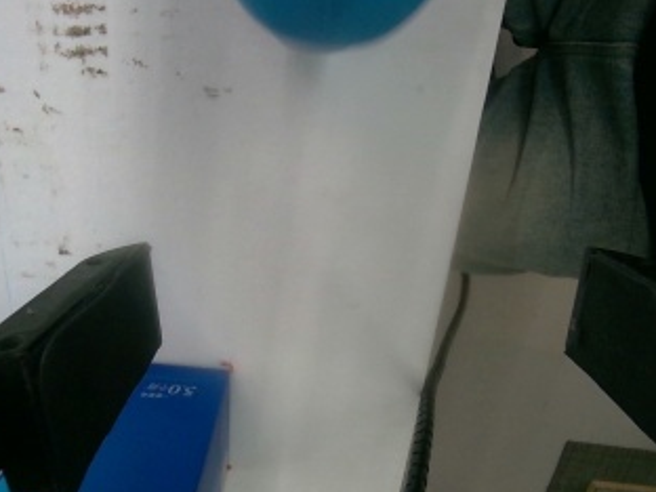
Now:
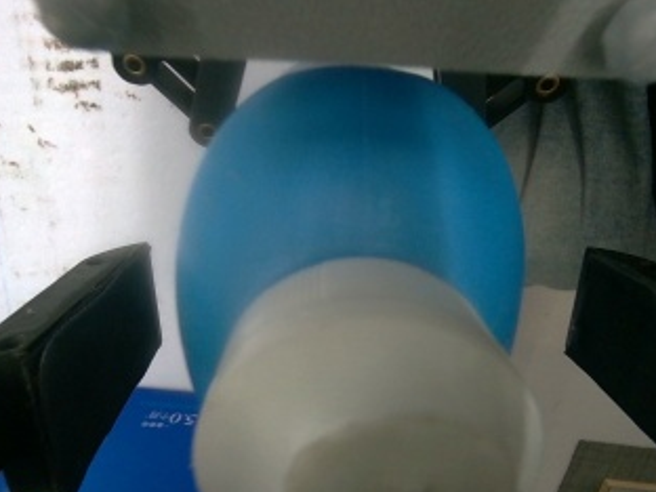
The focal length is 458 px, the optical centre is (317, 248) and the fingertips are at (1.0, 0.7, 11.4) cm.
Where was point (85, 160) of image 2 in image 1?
[89, 127]
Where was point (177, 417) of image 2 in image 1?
[176, 389]
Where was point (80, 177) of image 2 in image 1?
[84, 144]
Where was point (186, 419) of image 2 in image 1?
[184, 390]
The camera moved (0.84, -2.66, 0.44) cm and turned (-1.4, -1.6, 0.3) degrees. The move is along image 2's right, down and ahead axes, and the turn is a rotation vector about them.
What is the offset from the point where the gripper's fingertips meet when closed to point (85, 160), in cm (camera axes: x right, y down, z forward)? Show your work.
Same point in image 1: (89, 127)
Lens distortion: small
Without the rotation = (89, 127) rotated by (1.4, 1.6, -0.3) degrees = (103, 118)
Shift in y = 118 − 160 = -42 px
Pixels from centre = 118 − 248 = -130 px
Depth = (focal length × move down − pixels from centre × move ahead) / shift = (458 × (-2.66) − (-130) × 0.44) / (-42) = (-1218.28 − (-57.2)) / (-42) = -1161.08 / (-42) = 27.6 cm
Right of the camera = (x − centre x) × depth / focal length = (85 − 317) × 27.6 / 458 = -14.0 cm
Down from the camera = (y − centre y) × depth / focal length = (160 − 248) × 27.6 / 458 = -5.3 cm
From the fingertips = (right, down, depth) − fingertips = (-14.0, -5.3, 27.6) − (1.0, 0.7, 11.4) = (-15.0, -6.0, 16.2) cm
Would the fingertips close on that exact spot? no
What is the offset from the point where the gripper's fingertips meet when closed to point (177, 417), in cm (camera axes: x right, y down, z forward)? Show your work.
Same point in image 1: (176, 389)
Lens distortion: small
Without the rotation = (176, 389) rotated by (1.4, 1.6, -0.3) degrees = (192, 376)
Shift in y = 376 − 417 = -41 px
Pixels from centre = 376 − 248 = 128 px
Depth = (focal length × move down − pixels from centre × move ahead) / shift = (458 × (-2.66) − 128 × 0.44) / (-41) = (-1218.28 − 56.32) / (-41) = -1274.6 / (-41) = 31.1 cm
Right of the camera = (x − centre x) × depth / focal length = (177 − 317) × 31.1 / 458 = -9.5 cm
Down from the camera = (y − centre y) × depth / focal length = (417 − 248) × 31.1 / 458 = 11.5 cm
From the fingertips = (right, down, depth) − fingertips = (-9.5, 11.5, 31.1) − (1.0, 0.7, 11.4) = (-10.5, 10.8, 19.7) cm
Would the fingertips close on that exact spot? no
